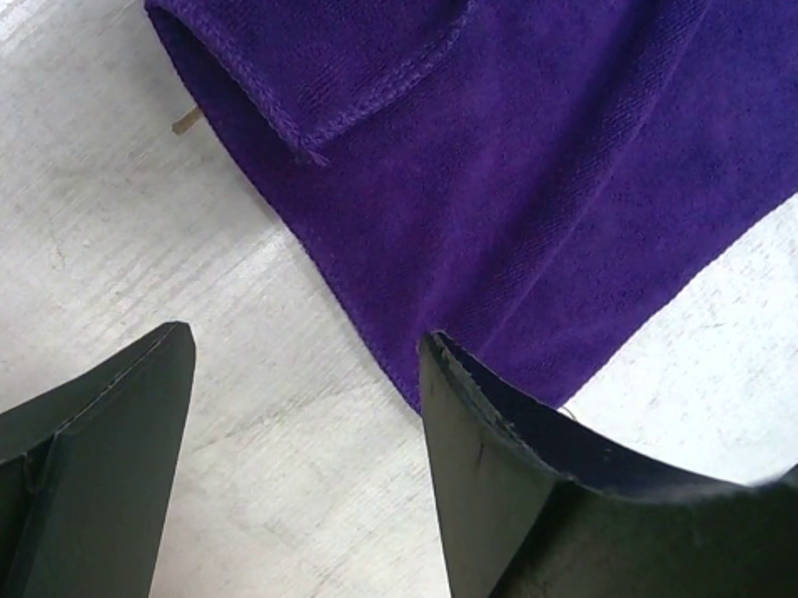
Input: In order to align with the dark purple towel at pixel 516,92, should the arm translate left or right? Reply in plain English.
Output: My answer: right.
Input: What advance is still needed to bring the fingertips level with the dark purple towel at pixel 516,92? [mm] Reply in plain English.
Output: That'd be 88 mm.
